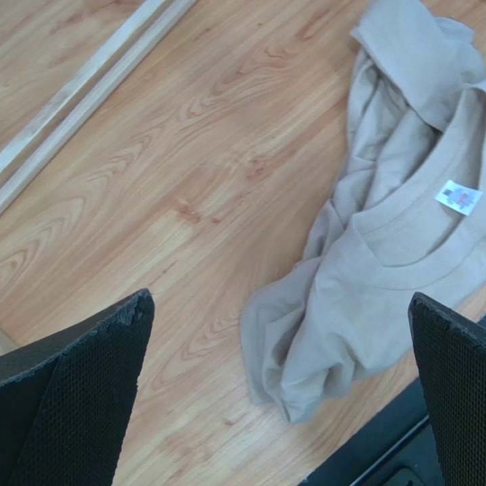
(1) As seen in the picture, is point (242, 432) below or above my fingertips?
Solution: Point (242, 432) appears below the fingertips in the picture.
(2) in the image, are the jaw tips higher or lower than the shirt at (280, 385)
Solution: In the image, the jaw tips appear higher than the shirt at (280, 385).
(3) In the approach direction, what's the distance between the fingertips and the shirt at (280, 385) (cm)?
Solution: That'd be 7.5 cm.
